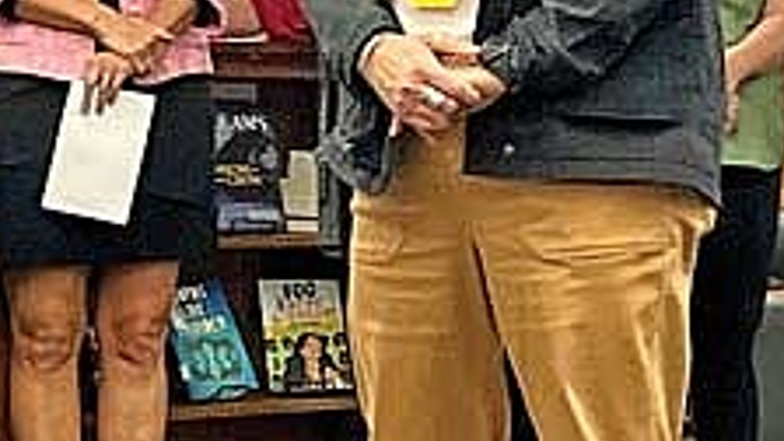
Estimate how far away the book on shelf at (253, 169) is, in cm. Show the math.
Edge pixels: (244, 87), (250, 235)
Real size ≈ 26.4 cm
Apparent size = √((250 - 244)² + (235 - 87)²) = 148 px
Focal length ≈ 4020 px
Depth = focal length · real size / apparent size = 4020 · 26.4 / 148 = 717.1 cm
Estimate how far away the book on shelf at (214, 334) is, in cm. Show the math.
Edge pixels: (188, 284), (222, 403)
Real size ≈ 21.8 cm
Apparent size = √((222 - 188)² + (403 - 284)²) = 124 px
Depth = focal length · real size / apparent size = 4020 · 21.8 / 124 = 706.7 cm
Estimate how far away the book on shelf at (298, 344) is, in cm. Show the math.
Edge pixels: (304, 277), (304, 396)
Real size ≈ 21.5 cm
Apparent size = 396 - 277 = 119 px
Depth = focal length · real size / apparent size = 4020 · 21.5 / 119 = 726.3 cm
